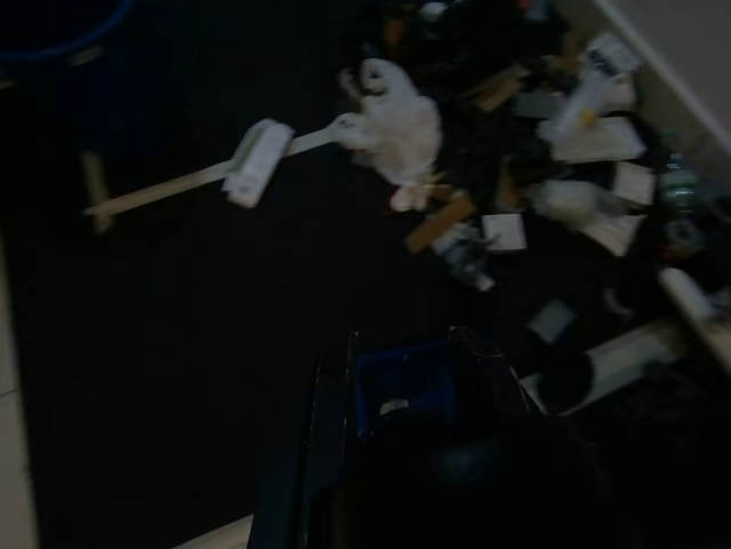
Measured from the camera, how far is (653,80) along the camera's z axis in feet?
2.560

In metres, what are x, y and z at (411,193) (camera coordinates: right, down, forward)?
(0.065, -0.127, 0.748)

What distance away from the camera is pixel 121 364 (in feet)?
2.195

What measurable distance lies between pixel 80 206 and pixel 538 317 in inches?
29.54

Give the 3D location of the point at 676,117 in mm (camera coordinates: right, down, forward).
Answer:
(501, -256, 762)

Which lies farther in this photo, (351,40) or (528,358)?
(351,40)

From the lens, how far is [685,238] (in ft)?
2.267

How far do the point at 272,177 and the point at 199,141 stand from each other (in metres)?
0.155

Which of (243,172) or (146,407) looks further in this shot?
(243,172)

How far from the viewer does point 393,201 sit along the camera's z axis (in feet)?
2.455

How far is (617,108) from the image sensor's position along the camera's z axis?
789mm

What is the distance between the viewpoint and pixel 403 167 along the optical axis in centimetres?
74.7

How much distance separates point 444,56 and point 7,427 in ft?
2.904

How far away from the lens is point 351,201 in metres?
0.764

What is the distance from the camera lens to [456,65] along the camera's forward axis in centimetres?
79.4

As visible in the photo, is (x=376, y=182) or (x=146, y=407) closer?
(x=146, y=407)

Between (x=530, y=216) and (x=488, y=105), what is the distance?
0.748 feet
